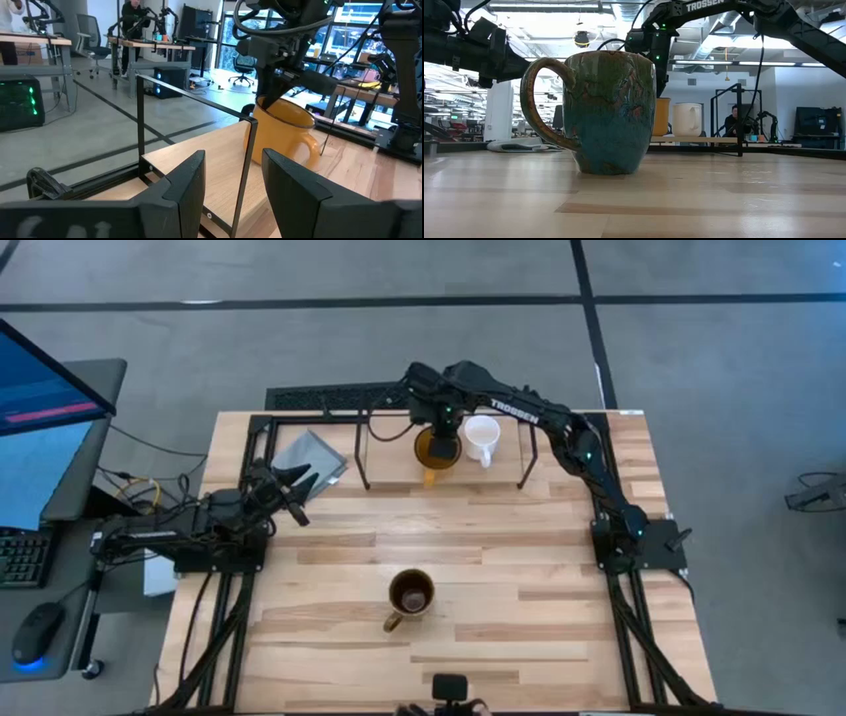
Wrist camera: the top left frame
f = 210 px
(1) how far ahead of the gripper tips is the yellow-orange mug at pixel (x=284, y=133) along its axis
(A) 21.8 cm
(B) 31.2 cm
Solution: (A) 21.8 cm
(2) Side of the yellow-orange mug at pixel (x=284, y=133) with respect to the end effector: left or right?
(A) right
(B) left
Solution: (A) right
